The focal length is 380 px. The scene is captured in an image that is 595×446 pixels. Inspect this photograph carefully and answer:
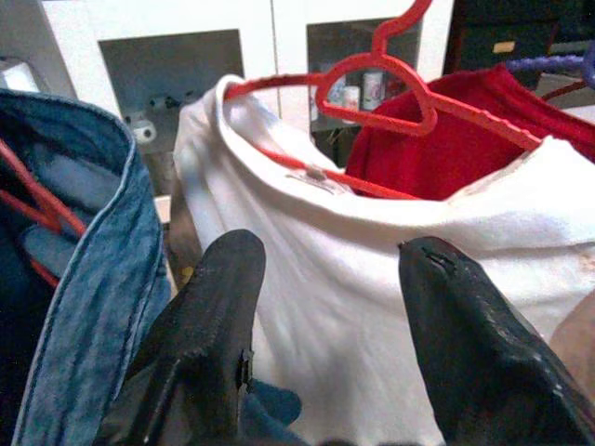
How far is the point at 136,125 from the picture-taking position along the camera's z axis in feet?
2.487

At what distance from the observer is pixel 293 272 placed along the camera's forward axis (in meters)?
0.301

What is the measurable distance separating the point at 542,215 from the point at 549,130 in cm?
15.0

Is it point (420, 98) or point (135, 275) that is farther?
point (420, 98)

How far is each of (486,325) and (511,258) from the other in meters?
0.149

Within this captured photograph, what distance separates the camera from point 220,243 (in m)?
0.092

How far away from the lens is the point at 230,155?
27.7 centimetres

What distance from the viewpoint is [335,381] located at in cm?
33.4

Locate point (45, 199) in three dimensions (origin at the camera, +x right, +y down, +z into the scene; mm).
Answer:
(-126, -12, 185)

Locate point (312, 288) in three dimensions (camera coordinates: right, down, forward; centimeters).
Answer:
(0.9, 5.1, 29.5)

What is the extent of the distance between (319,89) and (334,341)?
0.197 meters

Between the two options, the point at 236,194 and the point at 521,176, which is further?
the point at 236,194

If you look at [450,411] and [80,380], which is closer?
[450,411]

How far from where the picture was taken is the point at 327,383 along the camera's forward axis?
34.2 cm

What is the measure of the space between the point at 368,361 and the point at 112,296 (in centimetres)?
21.1

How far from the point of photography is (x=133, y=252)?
0.152 m

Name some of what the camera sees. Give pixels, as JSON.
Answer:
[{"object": "red hanger", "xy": [372, 80]}]

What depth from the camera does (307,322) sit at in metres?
0.325
